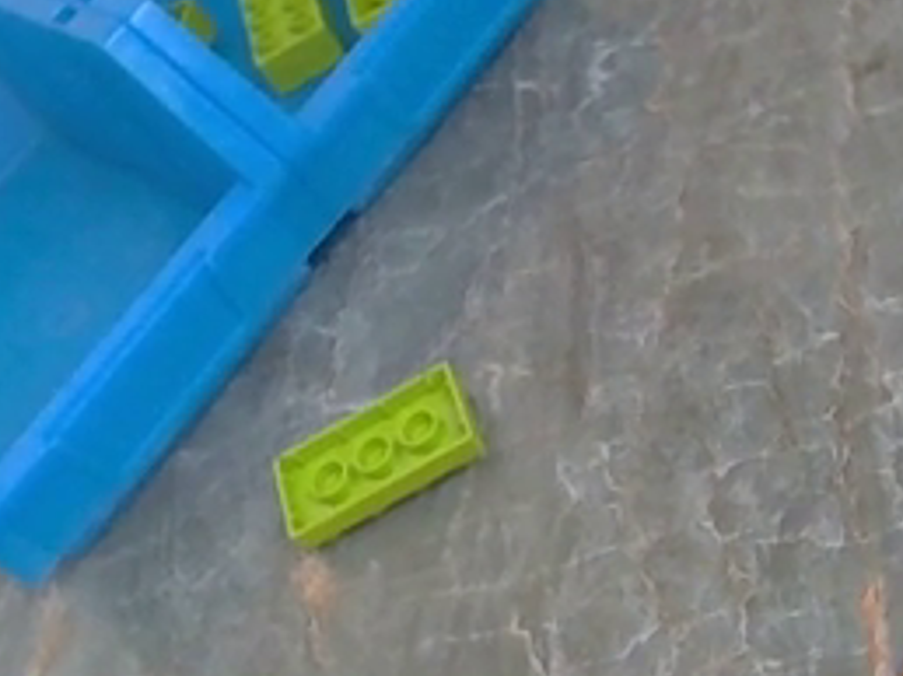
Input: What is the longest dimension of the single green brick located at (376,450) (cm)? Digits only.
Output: 6.8
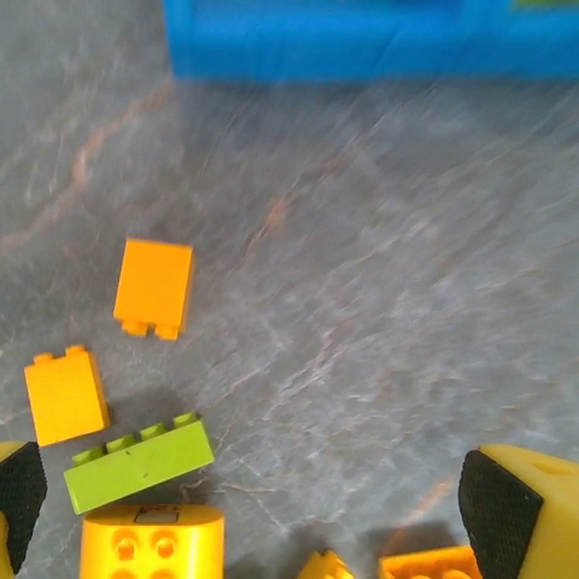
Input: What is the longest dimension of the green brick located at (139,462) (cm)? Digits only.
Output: 6.3
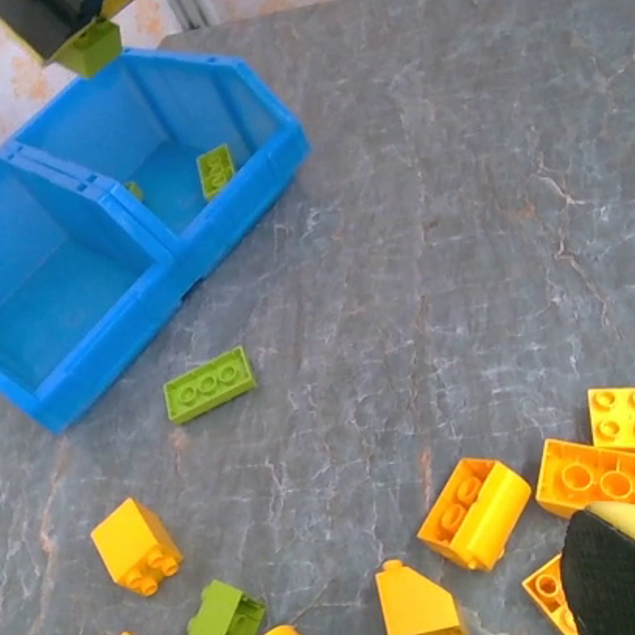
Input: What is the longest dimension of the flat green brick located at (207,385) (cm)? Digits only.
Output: 6.7
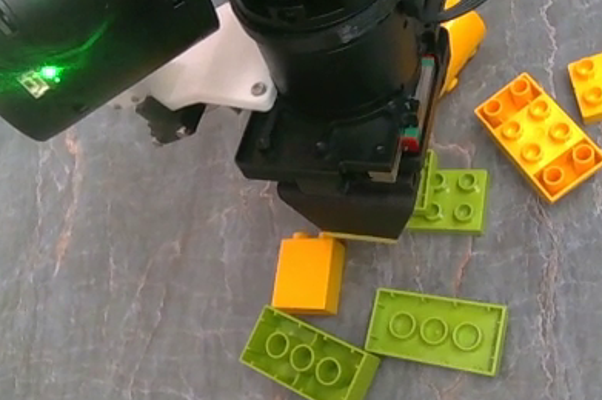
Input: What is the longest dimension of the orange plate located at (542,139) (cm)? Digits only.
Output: 6.1
